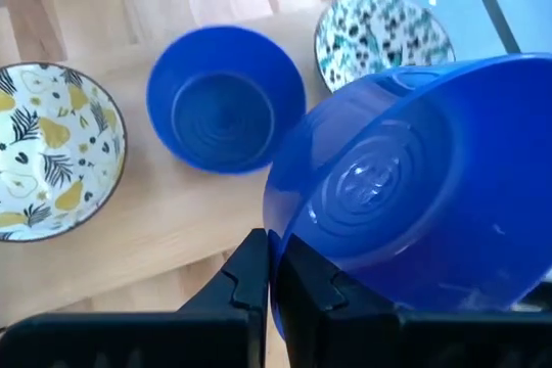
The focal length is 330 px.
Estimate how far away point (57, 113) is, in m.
0.251
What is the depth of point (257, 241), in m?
0.090
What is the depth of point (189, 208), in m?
0.268
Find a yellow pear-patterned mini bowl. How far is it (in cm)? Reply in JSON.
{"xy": [27, 142], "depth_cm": 25.0}
